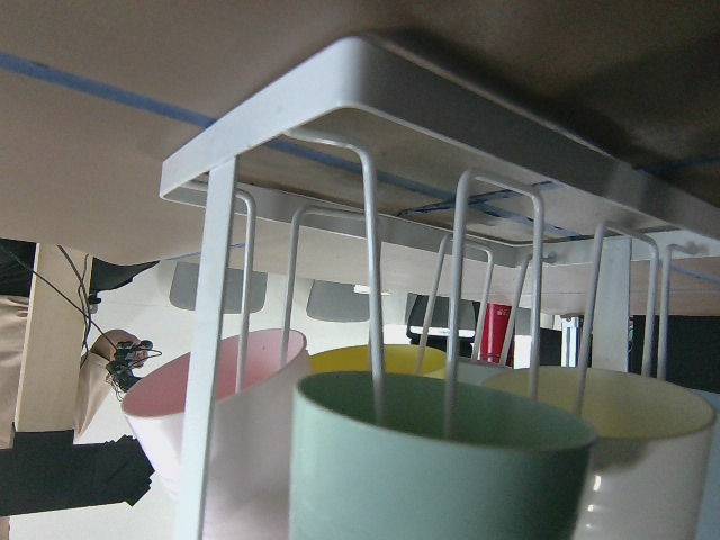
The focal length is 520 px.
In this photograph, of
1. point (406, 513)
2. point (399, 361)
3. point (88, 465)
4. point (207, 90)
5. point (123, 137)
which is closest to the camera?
point (406, 513)

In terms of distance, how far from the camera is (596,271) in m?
0.211

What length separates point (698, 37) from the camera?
10.2cm

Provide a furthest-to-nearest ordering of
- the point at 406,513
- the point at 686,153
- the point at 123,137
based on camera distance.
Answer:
the point at 123,137 → the point at 686,153 → the point at 406,513

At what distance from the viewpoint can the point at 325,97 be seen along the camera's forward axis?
0.361 ft

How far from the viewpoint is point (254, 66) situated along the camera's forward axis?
126 mm

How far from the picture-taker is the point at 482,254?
0.319 metres

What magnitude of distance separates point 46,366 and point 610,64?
3.779 feet

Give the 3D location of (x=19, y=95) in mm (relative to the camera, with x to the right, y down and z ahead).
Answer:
(-99, -52, 152)

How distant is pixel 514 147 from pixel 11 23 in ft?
0.397

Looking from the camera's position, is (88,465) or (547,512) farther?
(88,465)

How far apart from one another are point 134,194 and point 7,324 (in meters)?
1.381

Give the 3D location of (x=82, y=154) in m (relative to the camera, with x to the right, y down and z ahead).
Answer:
(-0.110, -0.047, 0.206)

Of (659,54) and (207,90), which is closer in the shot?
(659,54)

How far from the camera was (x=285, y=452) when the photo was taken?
0.198 metres

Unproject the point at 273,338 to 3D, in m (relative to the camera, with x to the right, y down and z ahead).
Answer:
(-0.042, 0.031, 0.251)

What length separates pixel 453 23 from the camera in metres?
0.103

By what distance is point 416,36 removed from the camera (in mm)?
109

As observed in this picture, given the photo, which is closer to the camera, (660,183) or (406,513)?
(406,513)

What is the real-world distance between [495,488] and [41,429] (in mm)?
1142

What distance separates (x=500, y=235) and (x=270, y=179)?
154 mm

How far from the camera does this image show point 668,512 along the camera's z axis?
0.493 ft

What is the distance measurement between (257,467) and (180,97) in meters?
0.129
